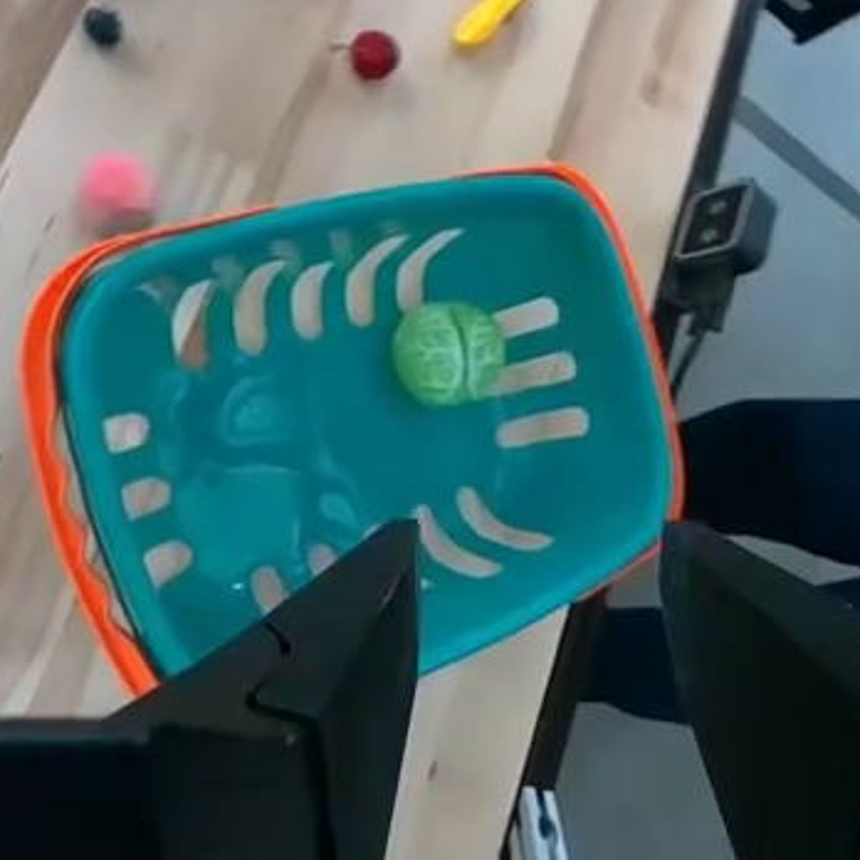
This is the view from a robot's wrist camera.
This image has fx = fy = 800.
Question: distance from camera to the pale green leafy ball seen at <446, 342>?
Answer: Maybe 36.6 centimetres.

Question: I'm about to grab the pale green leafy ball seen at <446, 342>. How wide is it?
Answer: I'd put it at 5.0 centimetres.

